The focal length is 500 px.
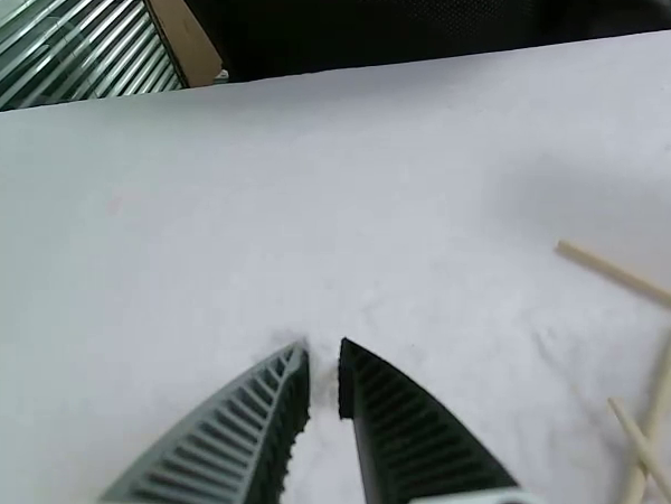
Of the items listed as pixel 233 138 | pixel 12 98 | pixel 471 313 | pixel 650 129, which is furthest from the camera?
pixel 12 98

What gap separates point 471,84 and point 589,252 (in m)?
0.189

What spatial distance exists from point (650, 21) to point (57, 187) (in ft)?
1.786

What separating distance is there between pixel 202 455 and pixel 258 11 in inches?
21.81

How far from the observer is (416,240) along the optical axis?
276 millimetres

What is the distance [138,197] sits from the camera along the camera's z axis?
1.165 feet

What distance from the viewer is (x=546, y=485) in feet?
0.589

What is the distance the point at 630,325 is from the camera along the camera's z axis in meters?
0.217

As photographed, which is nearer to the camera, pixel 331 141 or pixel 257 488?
pixel 257 488

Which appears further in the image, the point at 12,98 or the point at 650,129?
the point at 12,98

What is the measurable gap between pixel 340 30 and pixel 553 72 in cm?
23.1

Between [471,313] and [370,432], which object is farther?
[471,313]

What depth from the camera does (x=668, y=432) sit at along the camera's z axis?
0.184 m

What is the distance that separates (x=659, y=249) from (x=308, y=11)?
411mm

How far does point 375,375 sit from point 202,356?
149mm

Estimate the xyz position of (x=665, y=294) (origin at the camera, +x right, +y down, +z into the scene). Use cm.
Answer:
(14.6, 1.9, 22.3)

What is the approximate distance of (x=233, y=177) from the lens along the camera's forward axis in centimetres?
35.3

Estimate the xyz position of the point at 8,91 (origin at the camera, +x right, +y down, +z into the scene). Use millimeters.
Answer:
(-449, -220, 699)

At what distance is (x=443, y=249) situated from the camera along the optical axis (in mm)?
268

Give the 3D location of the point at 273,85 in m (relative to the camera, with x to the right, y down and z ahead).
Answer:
(-0.055, -0.147, 0.448)

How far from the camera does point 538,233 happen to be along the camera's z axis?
10.39 inches

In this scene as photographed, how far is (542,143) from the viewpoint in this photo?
31.7 cm

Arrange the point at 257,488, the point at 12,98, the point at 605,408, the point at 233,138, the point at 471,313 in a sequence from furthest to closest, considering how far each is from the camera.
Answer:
the point at 12,98, the point at 233,138, the point at 471,313, the point at 605,408, the point at 257,488
